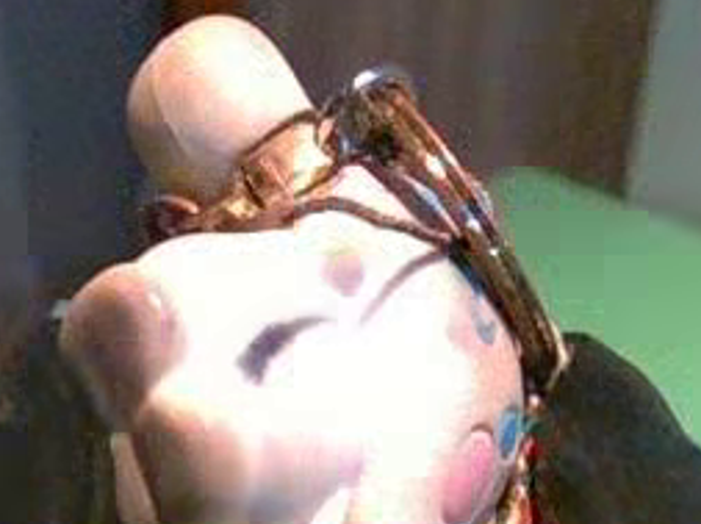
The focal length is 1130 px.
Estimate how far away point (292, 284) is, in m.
0.082
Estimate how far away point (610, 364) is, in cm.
8.8
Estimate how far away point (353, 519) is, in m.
0.079
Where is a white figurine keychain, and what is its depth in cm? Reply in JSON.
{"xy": [320, 370], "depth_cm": 7.9}
